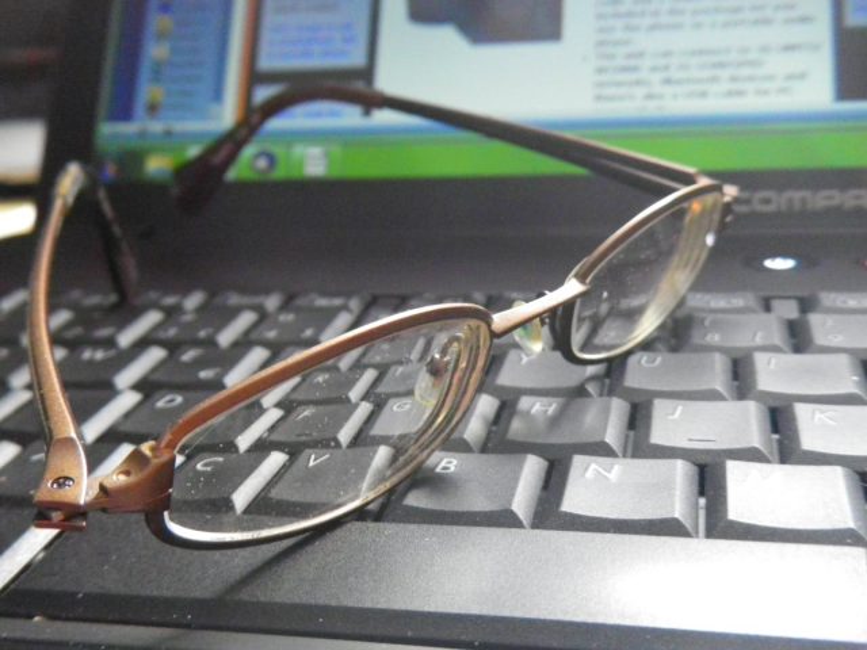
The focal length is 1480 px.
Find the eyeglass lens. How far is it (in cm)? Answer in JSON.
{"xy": [327, 432], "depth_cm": 18.6}
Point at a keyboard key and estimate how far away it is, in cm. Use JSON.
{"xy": [473, 490], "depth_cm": 17.4}
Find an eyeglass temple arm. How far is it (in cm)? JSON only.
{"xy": [516, 134], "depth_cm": 24.9}
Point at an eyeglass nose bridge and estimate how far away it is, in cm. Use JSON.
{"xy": [537, 308], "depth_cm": 19.0}
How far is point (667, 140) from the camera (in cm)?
25.9
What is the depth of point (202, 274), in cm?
26.2
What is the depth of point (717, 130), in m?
0.26
